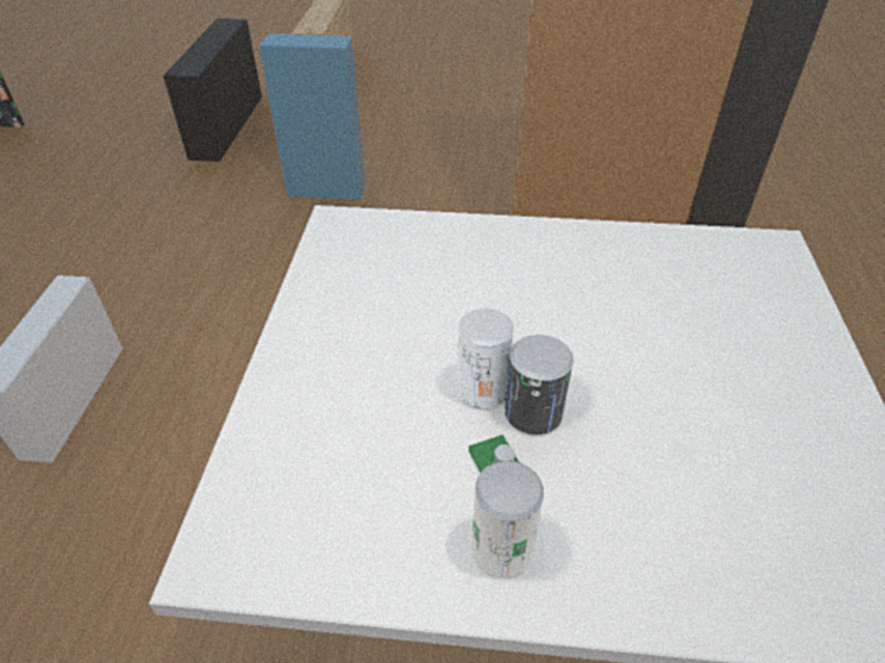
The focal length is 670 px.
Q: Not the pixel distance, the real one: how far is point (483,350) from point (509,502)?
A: 8.3 inches
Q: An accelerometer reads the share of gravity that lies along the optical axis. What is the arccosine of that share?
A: 46 deg
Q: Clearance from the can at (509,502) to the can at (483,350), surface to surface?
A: 6.3 inches
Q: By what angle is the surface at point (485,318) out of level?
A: 0 deg
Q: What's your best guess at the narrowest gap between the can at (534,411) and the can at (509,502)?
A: 4.9 inches
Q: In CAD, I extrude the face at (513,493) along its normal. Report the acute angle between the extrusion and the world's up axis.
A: 0 deg
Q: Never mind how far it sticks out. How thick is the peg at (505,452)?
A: 0.9 inches
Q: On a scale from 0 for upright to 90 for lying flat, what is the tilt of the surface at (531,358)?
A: 90 deg
